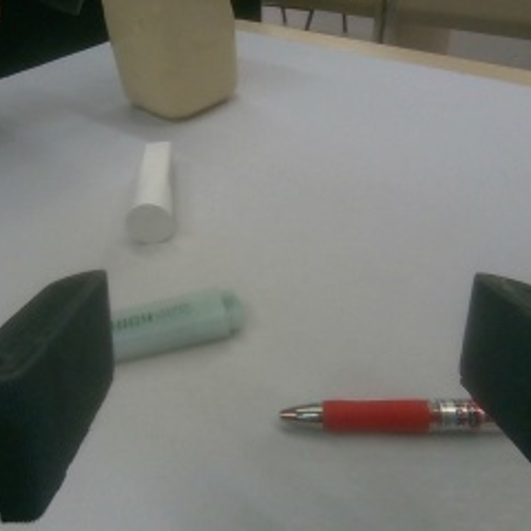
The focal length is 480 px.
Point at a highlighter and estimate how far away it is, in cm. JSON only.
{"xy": [200, 317], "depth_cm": 21.4}
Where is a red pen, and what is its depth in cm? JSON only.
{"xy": [421, 414], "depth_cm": 17.6}
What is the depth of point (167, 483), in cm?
17.3
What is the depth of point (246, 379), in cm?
20.5
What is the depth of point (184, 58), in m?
0.374
